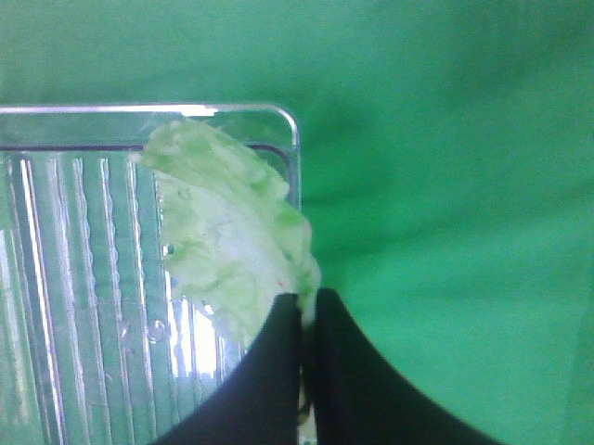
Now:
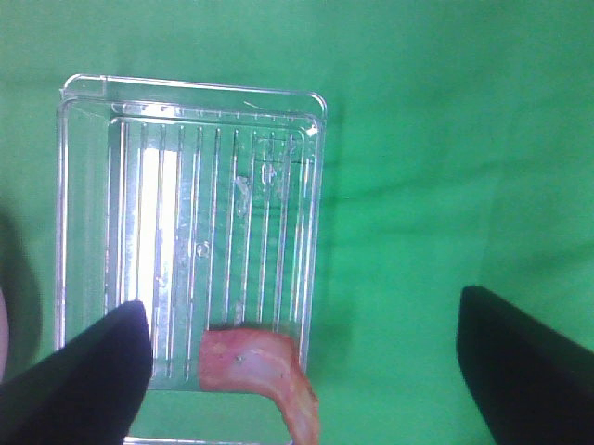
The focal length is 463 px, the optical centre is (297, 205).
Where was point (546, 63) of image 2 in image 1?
out of view
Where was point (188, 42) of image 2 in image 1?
[99, 32]
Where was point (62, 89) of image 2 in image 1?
out of view
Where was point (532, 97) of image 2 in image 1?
out of view
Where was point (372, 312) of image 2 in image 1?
hidden
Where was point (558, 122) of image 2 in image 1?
out of view
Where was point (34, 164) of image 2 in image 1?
out of view
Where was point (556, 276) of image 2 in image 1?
out of view
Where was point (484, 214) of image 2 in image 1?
[585, 261]
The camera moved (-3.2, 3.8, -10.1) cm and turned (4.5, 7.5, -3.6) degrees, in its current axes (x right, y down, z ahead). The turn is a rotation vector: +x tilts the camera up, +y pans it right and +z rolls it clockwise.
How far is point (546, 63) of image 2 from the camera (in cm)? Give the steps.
Match in image 1: out of view, so can't triangulate
Depth ~ 28.9 cm
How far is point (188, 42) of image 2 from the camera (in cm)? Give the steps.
Match in image 1: (99, 32)
Lens distortion: small
With the camera's turn undone = (99, 32) rotated by (-4.5, -7.5, 3.6) degrees = (40, 48)
Shift in x = 40 - 188 = -148 px
Pixels from centre = 40 - 297 = -257 px
Depth = (focal length * move right - pixels from centre * move ahead) / shift = (463 * (-3.2) - (-257) * (-10.1)) / (-148) = (-1481.6 - 2595.7) / (-148) = -4077.3 / (-148) = 27.5 cm
